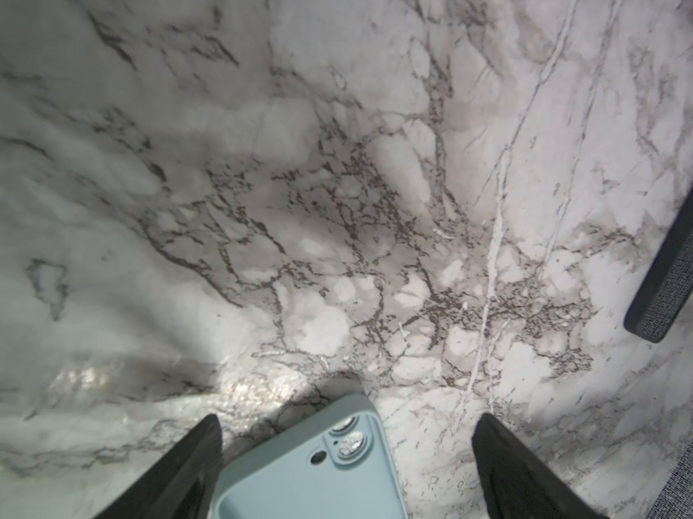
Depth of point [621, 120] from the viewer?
17 cm.
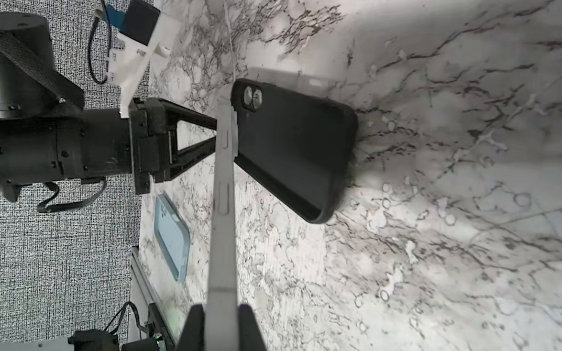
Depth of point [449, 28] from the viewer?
16 cm.
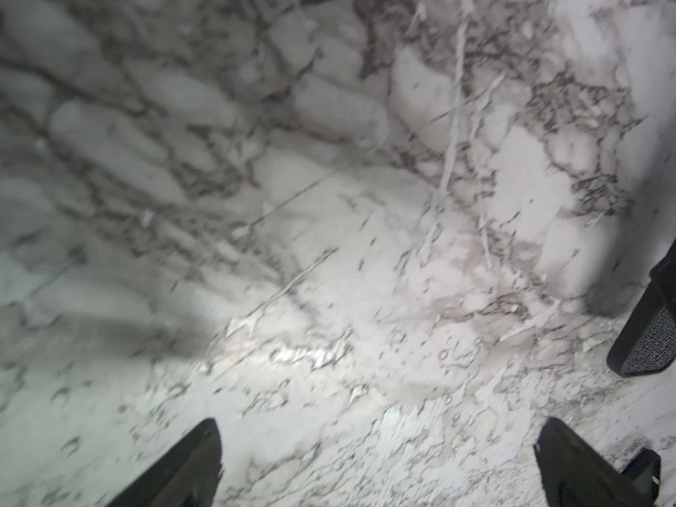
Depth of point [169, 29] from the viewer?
9 cm.
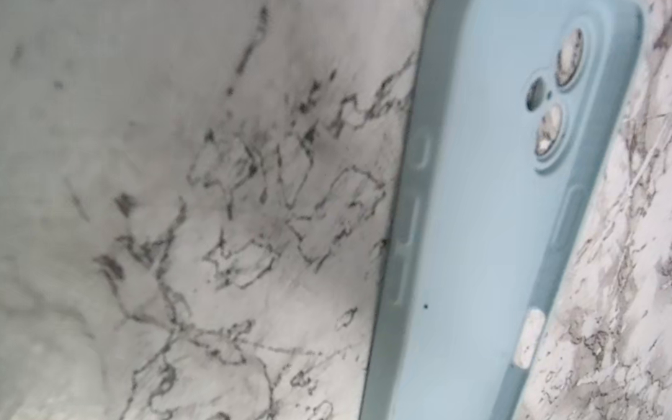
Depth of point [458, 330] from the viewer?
15 cm.
